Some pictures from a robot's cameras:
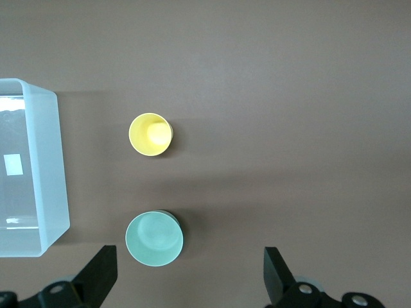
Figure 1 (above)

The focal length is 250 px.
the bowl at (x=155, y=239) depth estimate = 21 inches
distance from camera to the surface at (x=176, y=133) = 20 inches
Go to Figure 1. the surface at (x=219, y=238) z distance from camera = 21 inches
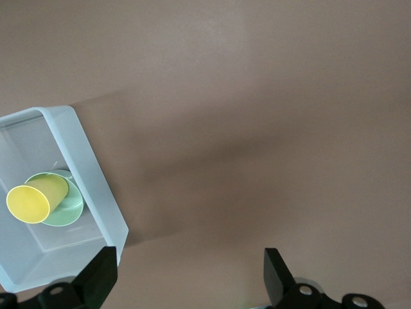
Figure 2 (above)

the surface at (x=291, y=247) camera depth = 23 inches
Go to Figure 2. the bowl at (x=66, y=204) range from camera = 19 inches
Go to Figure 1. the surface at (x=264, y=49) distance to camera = 19 inches
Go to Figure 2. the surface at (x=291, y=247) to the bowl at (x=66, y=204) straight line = 19 inches
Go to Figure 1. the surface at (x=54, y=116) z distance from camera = 20 inches
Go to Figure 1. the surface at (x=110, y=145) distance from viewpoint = 20 inches
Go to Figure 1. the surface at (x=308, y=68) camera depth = 19 inches
